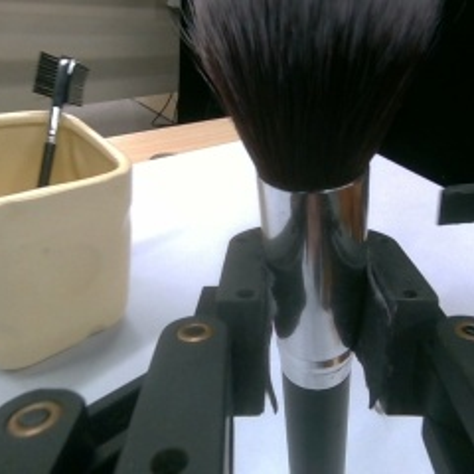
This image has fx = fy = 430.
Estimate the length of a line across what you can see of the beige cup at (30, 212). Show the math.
Physical span ≈ 12.7 cm
Endpoints: (0, 114), (72, 344)
Span in pixels = √((72 - 0)² + (344 - 114)²) = 241 px
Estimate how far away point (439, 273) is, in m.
0.39
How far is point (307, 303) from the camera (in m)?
0.09
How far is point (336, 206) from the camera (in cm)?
7.6
